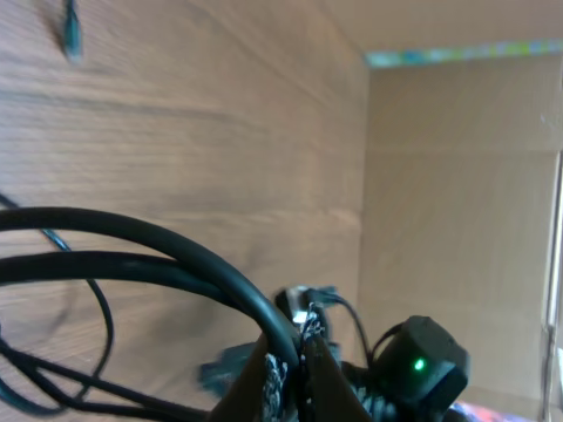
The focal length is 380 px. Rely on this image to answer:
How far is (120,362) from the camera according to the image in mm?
344

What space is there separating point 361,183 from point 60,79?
778 millimetres

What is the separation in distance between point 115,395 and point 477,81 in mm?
915

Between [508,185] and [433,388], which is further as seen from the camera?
[508,185]

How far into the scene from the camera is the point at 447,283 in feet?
2.91

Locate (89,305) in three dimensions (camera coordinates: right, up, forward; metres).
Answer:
(-0.156, -0.077, 0.315)

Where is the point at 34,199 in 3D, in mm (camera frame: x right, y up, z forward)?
(-172, 8, 271)

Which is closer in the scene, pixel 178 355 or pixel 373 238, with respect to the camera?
pixel 178 355

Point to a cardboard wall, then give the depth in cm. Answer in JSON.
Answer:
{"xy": [461, 176], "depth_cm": 86.9}

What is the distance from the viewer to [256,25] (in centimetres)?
50.2

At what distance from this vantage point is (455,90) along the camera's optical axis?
34.47 inches

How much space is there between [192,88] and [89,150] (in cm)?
14.0

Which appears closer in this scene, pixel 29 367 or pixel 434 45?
pixel 29 367

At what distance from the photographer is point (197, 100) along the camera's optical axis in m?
0.41

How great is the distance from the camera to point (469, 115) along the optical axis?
2.824 feet

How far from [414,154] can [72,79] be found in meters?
0.79

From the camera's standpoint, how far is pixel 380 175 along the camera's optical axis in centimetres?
95.4

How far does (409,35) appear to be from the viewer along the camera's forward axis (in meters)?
0.80
